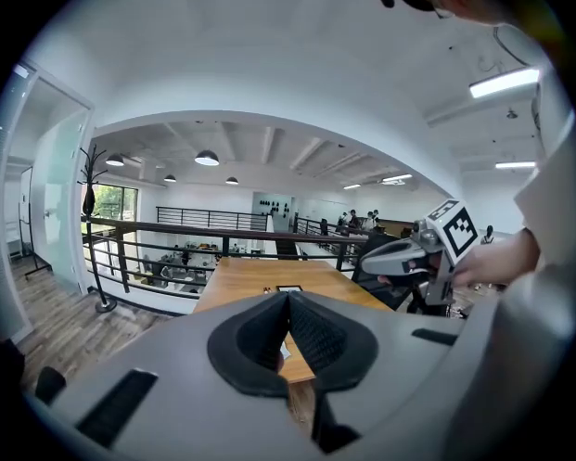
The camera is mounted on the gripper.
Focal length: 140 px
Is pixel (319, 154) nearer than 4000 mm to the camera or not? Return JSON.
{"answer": false}
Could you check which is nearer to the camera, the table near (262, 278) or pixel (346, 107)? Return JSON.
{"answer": "table near (262, 278)"}
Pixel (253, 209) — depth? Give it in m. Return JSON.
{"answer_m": 6.855}
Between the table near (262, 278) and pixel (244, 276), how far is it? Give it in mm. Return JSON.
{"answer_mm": 124}
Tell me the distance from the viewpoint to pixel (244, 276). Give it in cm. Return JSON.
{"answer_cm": 88.8}
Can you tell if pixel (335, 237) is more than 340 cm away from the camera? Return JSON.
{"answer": false}
